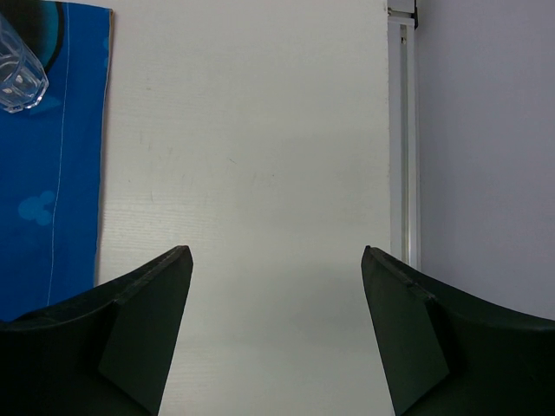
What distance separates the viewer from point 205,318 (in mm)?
342

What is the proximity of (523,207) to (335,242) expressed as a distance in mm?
170

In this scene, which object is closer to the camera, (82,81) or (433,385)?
(433,385)

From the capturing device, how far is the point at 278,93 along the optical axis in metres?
0.384

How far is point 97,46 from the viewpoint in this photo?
36.7 centimetres

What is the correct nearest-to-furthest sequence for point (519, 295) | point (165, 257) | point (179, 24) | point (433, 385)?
point (433, 385)
point (165, 257)
point (519, 295)
point (179, 24)

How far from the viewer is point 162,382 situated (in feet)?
0.374

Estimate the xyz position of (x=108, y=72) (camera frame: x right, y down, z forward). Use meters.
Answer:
(-0.179, -0.145, 0.366)

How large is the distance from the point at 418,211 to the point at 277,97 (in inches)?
8.36

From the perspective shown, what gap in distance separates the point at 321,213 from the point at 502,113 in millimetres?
192

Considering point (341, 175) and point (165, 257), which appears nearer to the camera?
point (165, 257)

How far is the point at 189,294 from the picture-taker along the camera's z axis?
0.343 meters

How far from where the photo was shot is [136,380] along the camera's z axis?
0.094 metres

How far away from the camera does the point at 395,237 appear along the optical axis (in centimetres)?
37.8

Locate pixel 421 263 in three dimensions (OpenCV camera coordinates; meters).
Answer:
(0.178, 0.068, 0.411)

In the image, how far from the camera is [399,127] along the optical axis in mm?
405
